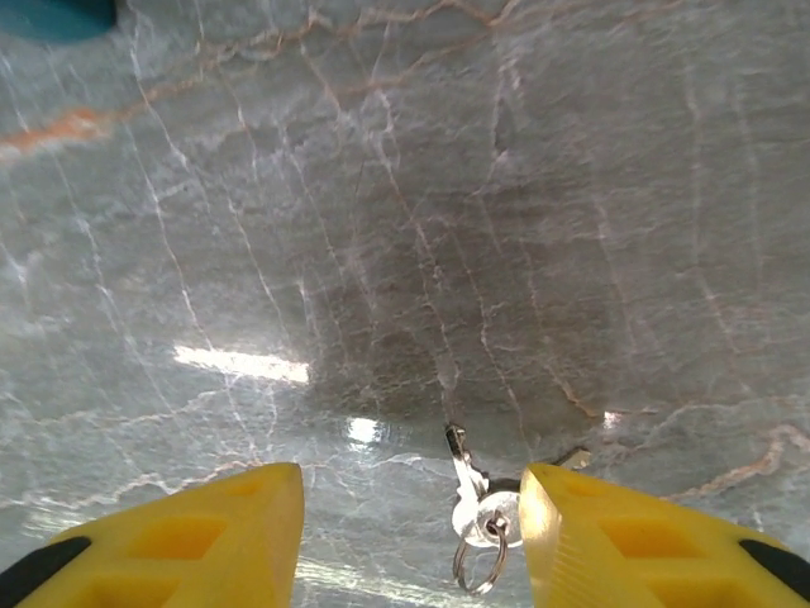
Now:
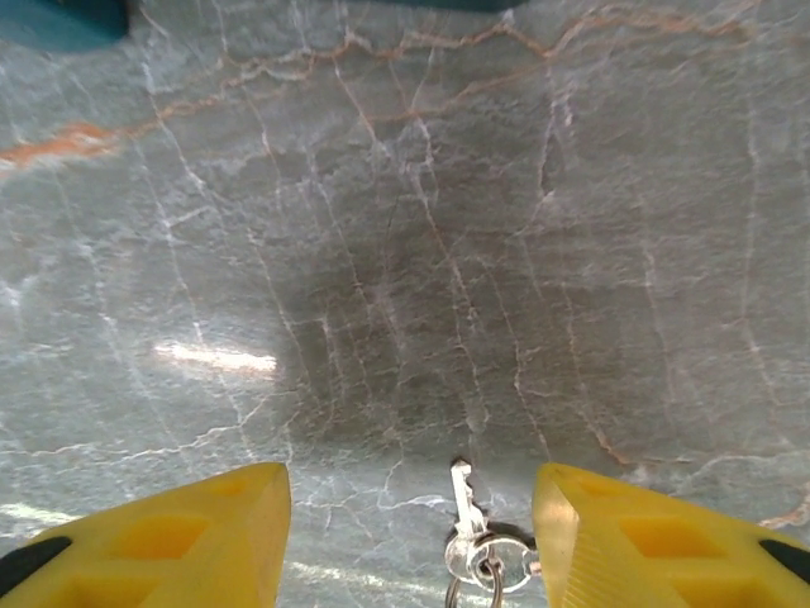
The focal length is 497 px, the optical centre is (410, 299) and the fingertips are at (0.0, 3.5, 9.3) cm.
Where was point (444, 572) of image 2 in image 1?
[429, 531]
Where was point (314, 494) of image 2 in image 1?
[299, 455]
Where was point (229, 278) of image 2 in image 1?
[213, 246]
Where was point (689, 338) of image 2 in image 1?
[645, 289]
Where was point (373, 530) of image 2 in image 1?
[356, 489]
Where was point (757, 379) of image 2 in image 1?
[714, 327]
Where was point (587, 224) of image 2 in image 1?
[540, 181]
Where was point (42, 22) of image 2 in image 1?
[39, 14]
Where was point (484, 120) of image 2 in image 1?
[438, 88]
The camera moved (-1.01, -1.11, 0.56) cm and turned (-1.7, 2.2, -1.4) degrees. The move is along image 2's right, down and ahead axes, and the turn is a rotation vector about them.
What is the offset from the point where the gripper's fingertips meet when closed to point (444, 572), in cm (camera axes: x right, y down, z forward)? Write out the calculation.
In image 1: (429, 531)
Lens distortion: small
With the camera's turn undone = (429, 531) rotated by (1.7, -2.2, 1.4) degrees = (404, 513)
Shift in y = 513 − 572 = -59 px
Pixels from centre = 513 − 299 = 214 px
Depth = (focal length × move down − pixels from centre × move ahead) ÷ shift = (497 × (-1.11) − 214 × 0.56) ÷ (-59) = (-551.67 − 119.84) ÷ (-59) = -671.51 ÷ (-59) = 11.4 cm
Right of the camera = (x − centre x) × depth ÷ focal length = (444 − 410) × 11.4 ÷ 497 = 0.8 cm
Down from the camera = (y − centre y) × depth ÷ focal length = (572 − 299) × 11.4 ÷ 497 = 6.3 cm
From the fingertips = (right, down, depth) − fingertips = (0.8, 6.3, 11.4) − (0.0, 3.5, 9.3) = (0.8, 2.8, 2.1) cm
Would closing now pinch that exact spot? no
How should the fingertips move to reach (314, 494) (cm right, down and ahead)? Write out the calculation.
In image 1: (299, 455)
Lens distortion: small
With the camera's turn undone = (299, 455) rotated by (1.7, -2.2, 1.4) degrees = (276, 437)
Shift in y = 437 − 494 = -57 px
Pixels from centre = 437 − 299 = 138 px
Depth = (focal length × move down − pixels from centre × move ahead) ÷ shift = (497 × (-1.11) − 138 × 0.56) ÷ (-57) = (-551.67 − 77.28) ÷ (-57) = -628.95 ÷ (-57) = 11.0 cm
Right of the camera = (x − centre x) × depth ÷ focal length = (314 − 410) × 11.0 ÷ 497 = -2.1 cm
Down from the camera = (y − centre y) × depth ÷ focal length = (494 − 299) × 11.0 ÷ 497 = 4.3 cm
From the fingertips = (right, down, depth) − fingertips = (-2.1, 4.3, 11.0) − (0.0, 3.5, 9.3) = (-2.1, 0.8, 1.7) cm
Would closing now pinch that exact spot? maybe
